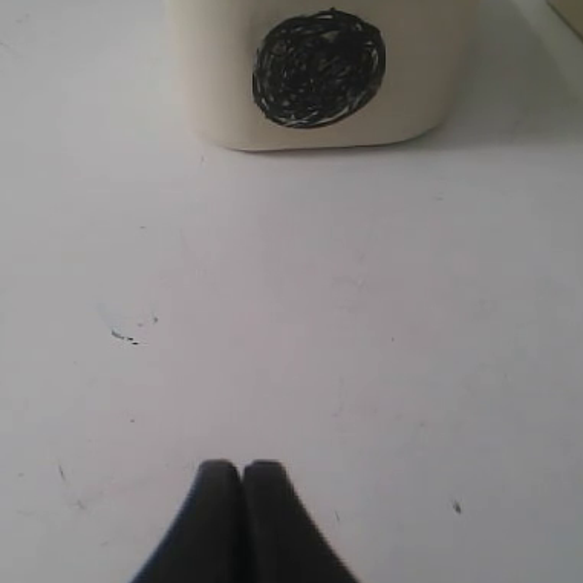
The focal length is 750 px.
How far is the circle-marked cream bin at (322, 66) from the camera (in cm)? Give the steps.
Physical size ≈ 15.0 cm
Opposite edges: (178, 65), (459, 65)
Size in the image = 459 − 178 = 281 px
Depth = focal length × physical size / size in the image = 750 × 15.0 / 281 = 40.0 cm
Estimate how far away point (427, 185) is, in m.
0.40
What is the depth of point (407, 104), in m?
0.41
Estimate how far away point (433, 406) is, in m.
0.29
